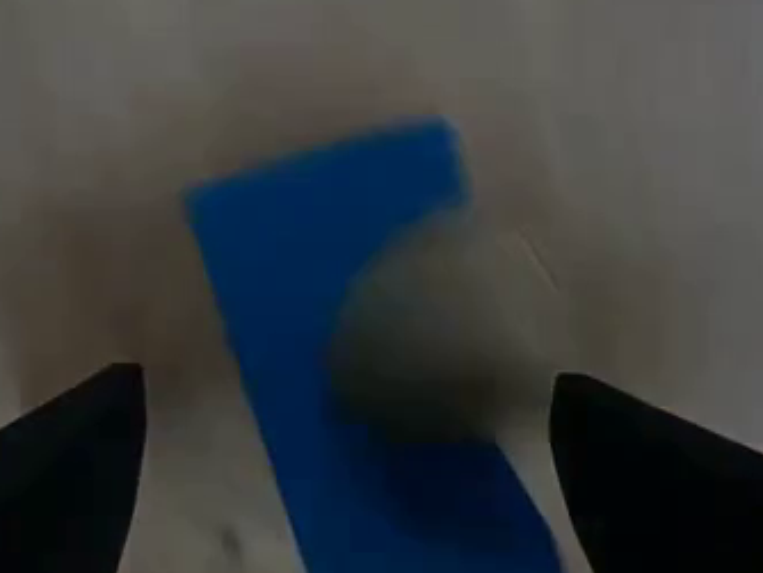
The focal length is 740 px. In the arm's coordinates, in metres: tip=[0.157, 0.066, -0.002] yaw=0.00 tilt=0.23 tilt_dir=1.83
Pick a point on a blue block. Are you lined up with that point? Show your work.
Blue block: at (426, 544)
Spot straight below the gripper: (353, 397)
Gap right in the picture ≈ 0.009 m
Gap up in the picture ≈ -0.014 m
Picture right, in the arm's axes = (cos(yaw), sin(yaw)) = (cos(0.00), sin(0.00)) = (1.000, 0.000)
Picture up, in the arm's axes = (-sin(yaw), cos(yaw)) = (0.000, 1.000)
Move = gap right × picture right + gap up × picture up = 0.009 × (1.000, 0.000) + (-0.014) × (0.000, 1.000) = (0.009, -0.014) m
Target = tip + move = (0.157, 0.066) + (0.009, -0.014) = (0.166, 0.052) m
Length of the move = √(0.009² + (-0.014)²) = 0.017 m
Lined up (within 0.02 m)? 0.017 < 0.02, so yes
